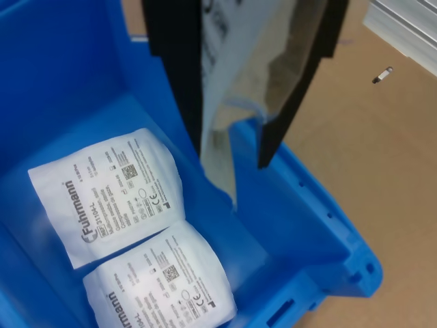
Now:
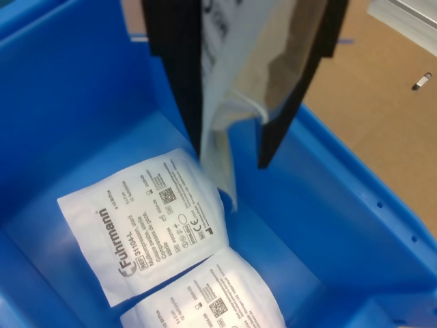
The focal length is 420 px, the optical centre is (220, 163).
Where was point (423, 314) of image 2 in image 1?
[340, 283]
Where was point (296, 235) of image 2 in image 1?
[247, 212]
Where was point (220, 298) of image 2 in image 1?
[172, 265]
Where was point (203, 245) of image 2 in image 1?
[160, 218]
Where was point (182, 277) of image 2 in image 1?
[140, 245]
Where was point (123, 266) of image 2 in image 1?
[85, 233]
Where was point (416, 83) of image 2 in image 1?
[378, 76]
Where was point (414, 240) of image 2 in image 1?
[330, 216]
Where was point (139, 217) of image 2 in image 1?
[102, 190]
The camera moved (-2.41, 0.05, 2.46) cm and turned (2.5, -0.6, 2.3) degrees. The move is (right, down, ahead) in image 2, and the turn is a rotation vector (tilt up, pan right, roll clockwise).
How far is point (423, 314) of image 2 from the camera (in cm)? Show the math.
Match in image 1: (340, 283)
Lens distortion: small
With the camera's turn undone = (340, 283) rotated by (-2.5, 0.6, -2.3) degrees = (352, 298)
Shift in x = 352 − 423 = -71 px
Pixels from centre = 352 − 220 = 132 px
Depth = (focal length × move right − pixels from centre × move ahead) / shift = (420 × (-2.41) − 132 × 2.46) / (-71) = (-1012.2 − 324.72) / (-71) = -1336.92 / (-71) = 18.8 cm
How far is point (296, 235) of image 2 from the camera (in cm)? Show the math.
Match in image 1: (247, 212)
Lens distortion: small
With the camera's turn undone = (247, 212) rotated by (-2.5, 0.6, -2.3) degrees = (254, 229)
Shift in x = 254 − 296 = -42 px
Pixels from centre = 254 − 220 = 34 px
Depth = (focal length × move right − pixels from centre × move ahead) / shift = (420 × (-2.41) − 34 × 2.46) / (-42) = (-1012.2 − 83.64) / (-42) = -1095.84 / (-42) = 26.1 cm
